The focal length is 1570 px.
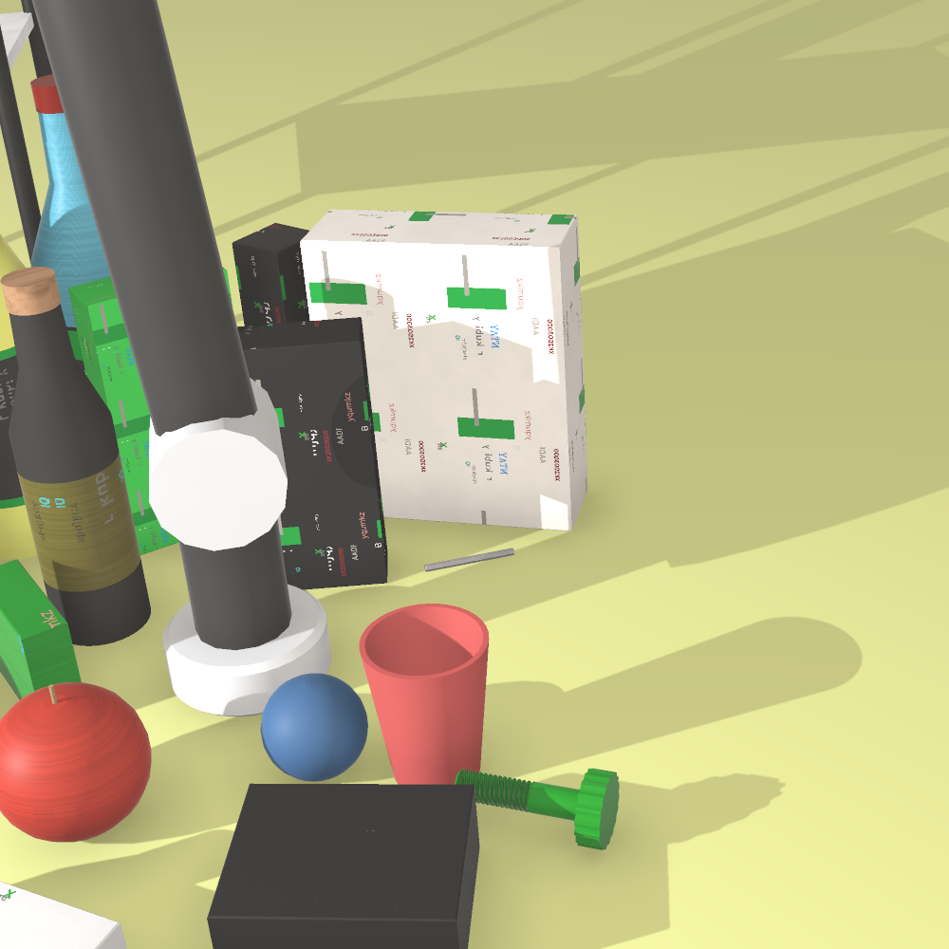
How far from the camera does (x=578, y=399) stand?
1035 mm

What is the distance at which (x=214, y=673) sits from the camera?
87.5cm

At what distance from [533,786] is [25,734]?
25.3 cm

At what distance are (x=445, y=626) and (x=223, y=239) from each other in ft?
2.78

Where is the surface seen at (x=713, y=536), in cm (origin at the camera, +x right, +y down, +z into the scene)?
(15.6, 4.1, 102.6)

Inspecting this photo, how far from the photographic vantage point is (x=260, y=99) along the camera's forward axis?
2.03 m

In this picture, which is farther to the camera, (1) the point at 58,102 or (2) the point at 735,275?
(2) the point at 735,275

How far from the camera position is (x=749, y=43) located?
210.5 centimetres

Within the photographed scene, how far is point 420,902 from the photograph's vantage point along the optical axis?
0.70 meters

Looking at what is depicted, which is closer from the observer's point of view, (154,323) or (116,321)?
(154,323)

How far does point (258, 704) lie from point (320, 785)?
0.408 feet

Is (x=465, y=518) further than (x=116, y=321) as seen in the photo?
Yes

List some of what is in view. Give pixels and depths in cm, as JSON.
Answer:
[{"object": "cup", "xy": [430, 705], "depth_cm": 78.1}]

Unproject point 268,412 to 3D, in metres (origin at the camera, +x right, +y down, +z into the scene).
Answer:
(-0.114, -0.034, 0.864)

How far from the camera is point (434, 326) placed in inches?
39.08

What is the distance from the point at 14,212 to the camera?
1.70 metres

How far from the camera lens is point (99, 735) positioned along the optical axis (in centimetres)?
77.8

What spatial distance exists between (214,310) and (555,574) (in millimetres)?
308
